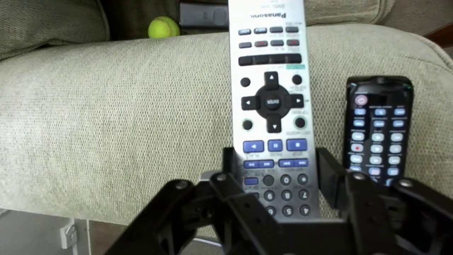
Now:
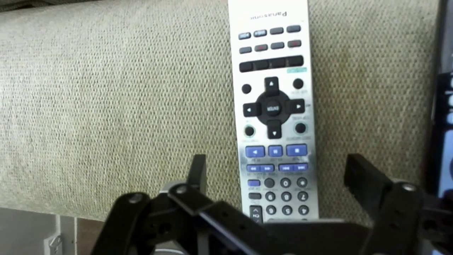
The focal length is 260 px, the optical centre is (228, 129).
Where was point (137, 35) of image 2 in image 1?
[143, 92]
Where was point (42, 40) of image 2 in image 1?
[69, 91]
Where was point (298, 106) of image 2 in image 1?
moved
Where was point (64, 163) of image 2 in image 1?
[92, 186]
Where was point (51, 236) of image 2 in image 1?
[66, 225]
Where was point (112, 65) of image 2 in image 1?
[125, 115]
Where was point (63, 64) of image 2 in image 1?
[88, 113]
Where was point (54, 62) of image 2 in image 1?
[80, 110]
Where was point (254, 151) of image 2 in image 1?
moved
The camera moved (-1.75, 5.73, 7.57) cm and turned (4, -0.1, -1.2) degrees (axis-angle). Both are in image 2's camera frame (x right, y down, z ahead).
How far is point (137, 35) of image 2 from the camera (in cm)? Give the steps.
In image 1: (143, 92)
Lens distortion: small
Without the rotation = (143, 92) rotated by (-4, 0.1, 1.2) degrees = (145, 109)
Disparity in y = 109 - 35 = 74 px
Pixels from centre = 109 - 129 = -20 px
Depth = (focal length * move down - pixels from centre * move ahead) / disparity = (260 * 5.73 - (-20) * 7.57) / 74 = (1489.8 - (-151.4)) / 74 = 1641.2 / 74 = 22.2 cm
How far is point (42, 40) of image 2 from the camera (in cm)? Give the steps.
In image 1: (69, 91)
Lens distortion: small
Without the rotation = (69, 91) rotated by (-4, 0.1, 1.2) degrees = (72, 106)
Disparity in y = 106 - 40 = 66 px
Pixels from centre = 106 - 129 = -23 px
Depth = (focal length * move down - pixels from centre * move ahead) / disparity = (260 * 5.73 - (-23) * 7.57) / 66 = (1489.8 - (-174.11)) / 66 = 1663.91 / 66 = 25.2 cm
